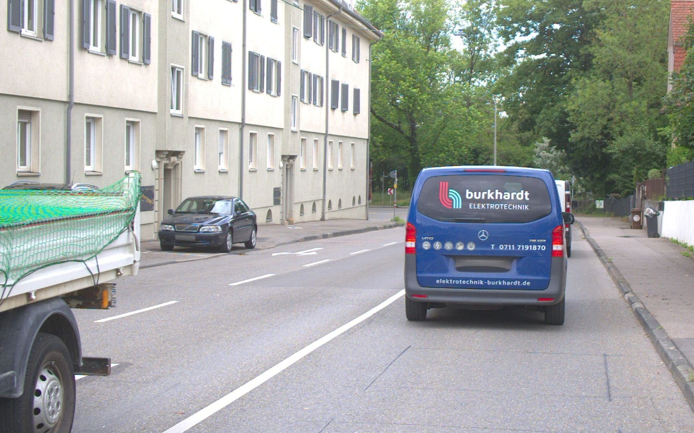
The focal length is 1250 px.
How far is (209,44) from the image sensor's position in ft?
131

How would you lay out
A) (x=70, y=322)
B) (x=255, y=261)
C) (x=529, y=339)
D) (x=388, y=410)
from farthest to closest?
1. (x=255, y=261)
2. (x=529, y=339)
3. (x=388, y=410)
4. (x=70, y=322)

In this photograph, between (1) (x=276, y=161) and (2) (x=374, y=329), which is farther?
(1) (x=276, y=161)

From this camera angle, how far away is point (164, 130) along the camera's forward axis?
3556 cm

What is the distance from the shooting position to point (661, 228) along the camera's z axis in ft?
147

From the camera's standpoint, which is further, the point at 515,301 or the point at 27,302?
the point at 515,301

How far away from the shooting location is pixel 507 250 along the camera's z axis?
530 inches

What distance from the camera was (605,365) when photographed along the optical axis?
11253 millimetres

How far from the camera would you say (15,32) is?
2577 centimetres

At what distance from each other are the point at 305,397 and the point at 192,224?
2171 cm

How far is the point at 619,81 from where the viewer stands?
215ft

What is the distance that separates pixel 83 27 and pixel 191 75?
8280 millimetres

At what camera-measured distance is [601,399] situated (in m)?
9.37

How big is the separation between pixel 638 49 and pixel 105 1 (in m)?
37.1

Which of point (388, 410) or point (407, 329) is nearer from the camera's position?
point (388, 410)

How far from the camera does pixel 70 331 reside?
7.07 meters

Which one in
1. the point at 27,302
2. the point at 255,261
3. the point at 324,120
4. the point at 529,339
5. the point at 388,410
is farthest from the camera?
the point at 324,120

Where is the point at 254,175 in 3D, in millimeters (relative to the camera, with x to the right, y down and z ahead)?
(-3387, -1502, 45746)

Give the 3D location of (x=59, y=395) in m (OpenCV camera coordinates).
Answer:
(-1.54, 0.95, 6.69)

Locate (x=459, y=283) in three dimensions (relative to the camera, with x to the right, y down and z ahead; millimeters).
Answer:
(1225, 724, 13564)

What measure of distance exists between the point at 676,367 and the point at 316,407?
3.92m

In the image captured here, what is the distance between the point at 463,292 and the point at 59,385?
7.41 metres

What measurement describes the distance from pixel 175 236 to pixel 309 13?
2462 centimetres
